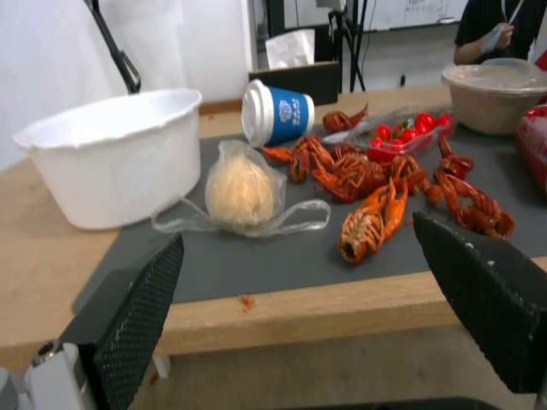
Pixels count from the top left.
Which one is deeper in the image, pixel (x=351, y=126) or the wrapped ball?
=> pixel (x=351, y=126)
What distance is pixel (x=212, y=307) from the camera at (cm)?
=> 23.8
